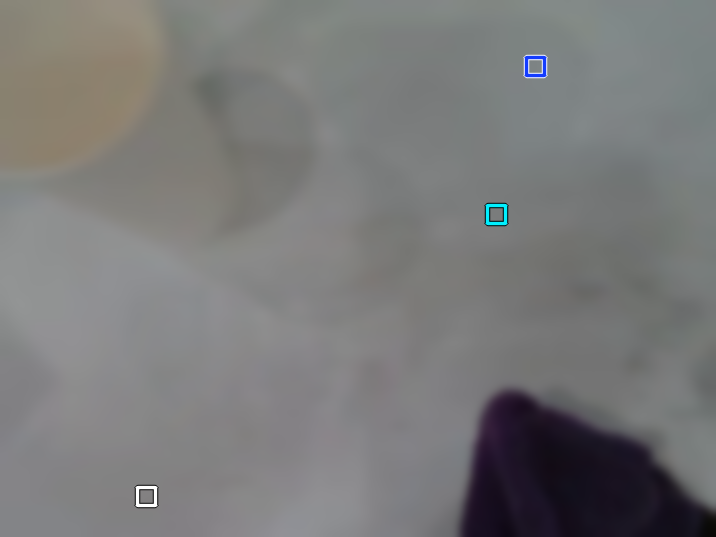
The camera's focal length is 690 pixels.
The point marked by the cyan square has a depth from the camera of 10 inches.
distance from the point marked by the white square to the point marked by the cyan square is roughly 6 inches
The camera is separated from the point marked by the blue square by 11 inches.
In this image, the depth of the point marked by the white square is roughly 10 inches.
